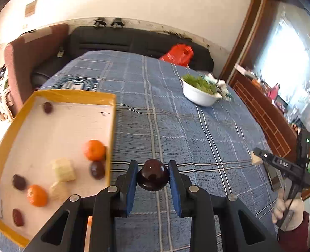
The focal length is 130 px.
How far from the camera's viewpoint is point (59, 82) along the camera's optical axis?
1.029 feet

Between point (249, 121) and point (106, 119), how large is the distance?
538 mm

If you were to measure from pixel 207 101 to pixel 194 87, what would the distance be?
0.204ft

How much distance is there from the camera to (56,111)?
239 mm

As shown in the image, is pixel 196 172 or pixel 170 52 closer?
pixel 196 172

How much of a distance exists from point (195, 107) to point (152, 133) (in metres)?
0.181

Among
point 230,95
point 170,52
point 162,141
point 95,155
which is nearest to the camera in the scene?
point 95,155

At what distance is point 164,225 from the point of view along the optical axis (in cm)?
15.4

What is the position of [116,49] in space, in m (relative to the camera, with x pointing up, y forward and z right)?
(0.857, 1.207, -0.420)

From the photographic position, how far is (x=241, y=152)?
316 millimetres

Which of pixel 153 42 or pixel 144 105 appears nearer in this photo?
pixel 144 105

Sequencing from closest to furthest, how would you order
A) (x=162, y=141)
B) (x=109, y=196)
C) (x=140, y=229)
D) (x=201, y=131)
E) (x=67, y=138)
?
(x=109, y=196), (x=140, y=229), (x=67, y=138), (x=162, y=141), (x=201, y=131)

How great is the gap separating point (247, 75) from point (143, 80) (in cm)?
122.1

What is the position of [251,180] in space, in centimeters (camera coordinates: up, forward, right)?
(-14.2, 24.9, 25.6)

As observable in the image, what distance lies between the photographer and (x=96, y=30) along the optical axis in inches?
42.17

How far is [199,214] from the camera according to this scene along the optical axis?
54 mm

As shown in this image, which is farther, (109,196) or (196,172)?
(196,172)

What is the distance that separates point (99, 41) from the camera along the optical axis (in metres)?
1.127

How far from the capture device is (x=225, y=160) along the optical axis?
28.1 cm

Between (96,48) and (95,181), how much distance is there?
148.2cm

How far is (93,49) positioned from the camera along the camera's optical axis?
3.773 ft

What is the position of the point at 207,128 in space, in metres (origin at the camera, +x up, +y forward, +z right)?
(-0.005, 0.348, 0.148)

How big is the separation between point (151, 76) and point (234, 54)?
1500mm
